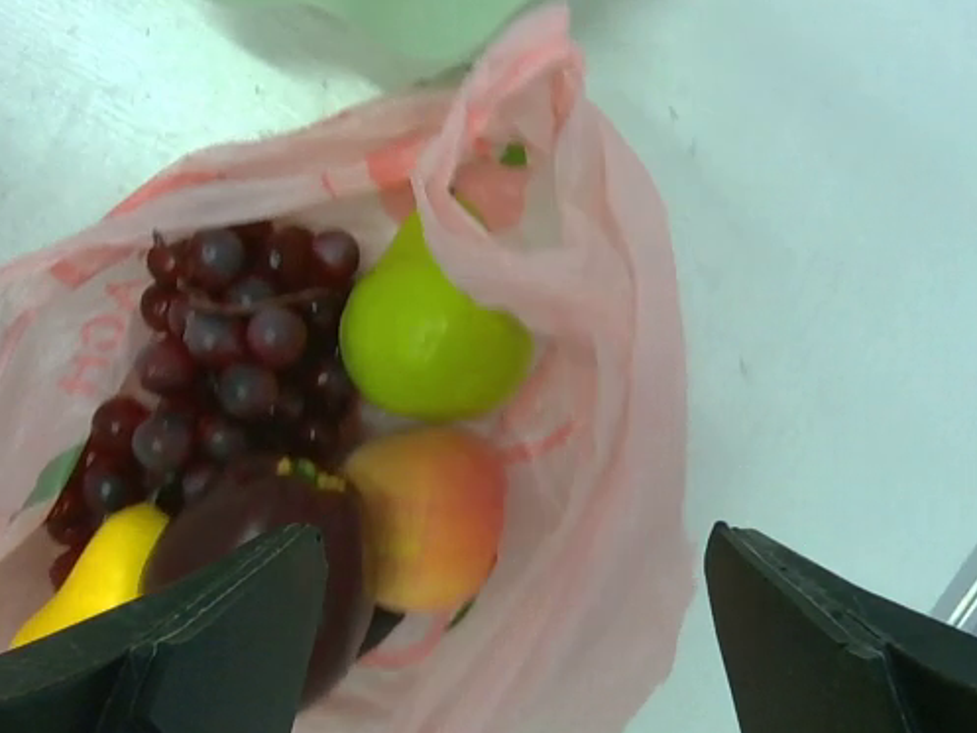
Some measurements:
- If a cloth were dragged sideways across the view toward the right, which would be the final one it met, the orange-red peach or the yellow fruit at (x=101, y=582)?
= the orange-red peach
- Shove the yellow fruit at (x=101, y=582) toward the orange-red peach: does it go right or left in this picture?
= right
